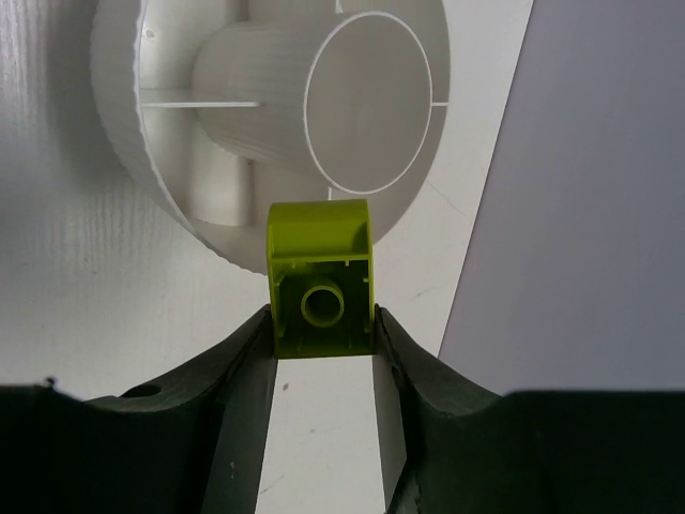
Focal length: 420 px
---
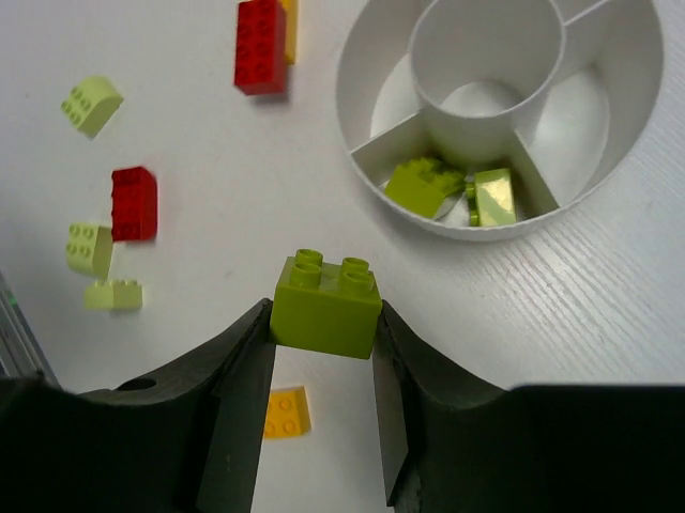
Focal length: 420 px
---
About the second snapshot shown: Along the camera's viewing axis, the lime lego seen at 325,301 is 122 mm out.
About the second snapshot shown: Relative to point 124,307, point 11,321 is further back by 75 mm.
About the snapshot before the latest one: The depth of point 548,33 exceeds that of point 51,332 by 154 mm.
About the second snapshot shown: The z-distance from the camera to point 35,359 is 405 mm.
